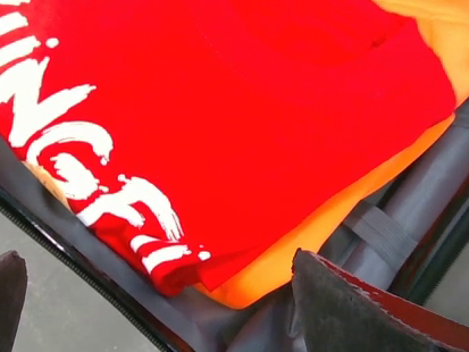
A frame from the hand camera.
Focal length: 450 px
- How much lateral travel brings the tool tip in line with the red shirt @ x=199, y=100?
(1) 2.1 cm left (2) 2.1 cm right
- 2
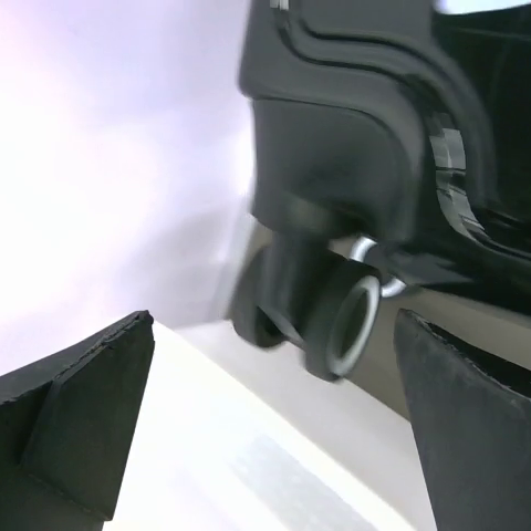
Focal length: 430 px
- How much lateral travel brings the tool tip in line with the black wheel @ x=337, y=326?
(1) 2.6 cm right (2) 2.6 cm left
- 1
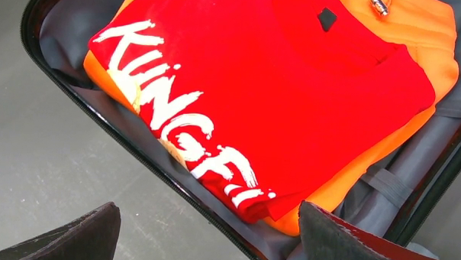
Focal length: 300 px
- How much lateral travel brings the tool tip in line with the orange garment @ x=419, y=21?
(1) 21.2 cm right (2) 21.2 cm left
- 1
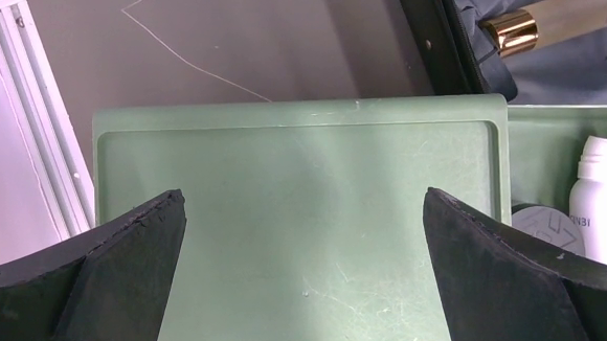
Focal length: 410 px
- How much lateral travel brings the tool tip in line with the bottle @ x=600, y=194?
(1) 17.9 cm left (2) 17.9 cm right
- 2
